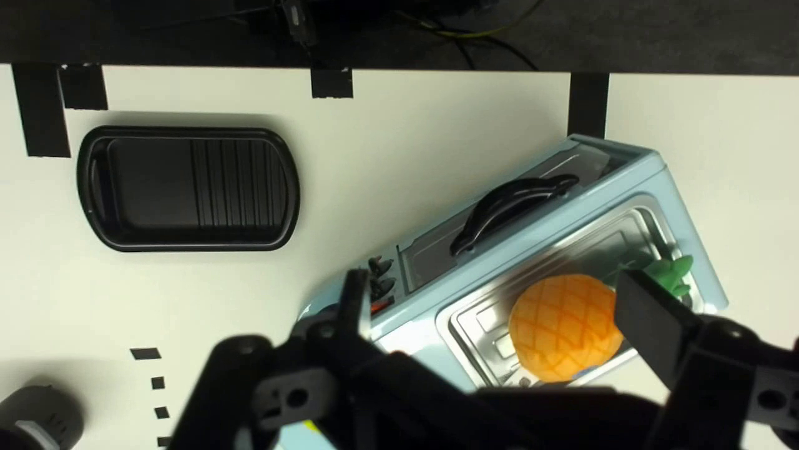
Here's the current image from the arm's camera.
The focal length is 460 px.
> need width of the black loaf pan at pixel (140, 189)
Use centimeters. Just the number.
15.0
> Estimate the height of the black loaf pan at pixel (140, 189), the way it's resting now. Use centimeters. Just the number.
2.5
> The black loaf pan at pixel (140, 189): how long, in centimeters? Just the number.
25.7
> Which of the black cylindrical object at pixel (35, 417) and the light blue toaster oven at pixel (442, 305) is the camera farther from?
black cylindrical object
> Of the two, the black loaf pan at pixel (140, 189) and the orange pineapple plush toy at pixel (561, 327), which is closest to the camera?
orange pineapple plush toy
